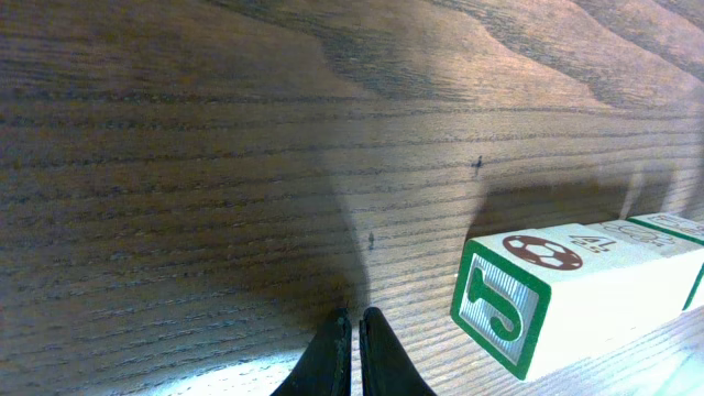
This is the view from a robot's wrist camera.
Measured in 3D, the distance from the spot at pixel [350, 85] to the spot at pixel [587, 33] is 0.081 m.
Going straight from the spot at pixel [43, 369] to the spot at pixel [623, 205] covers 0.193 m.
Relative to the camera, the spot at pixel [551, 207] sits at a depth of 0.125 m.
The spot at pixel [378, 226] lies at roughly 0.092 m from the camera.
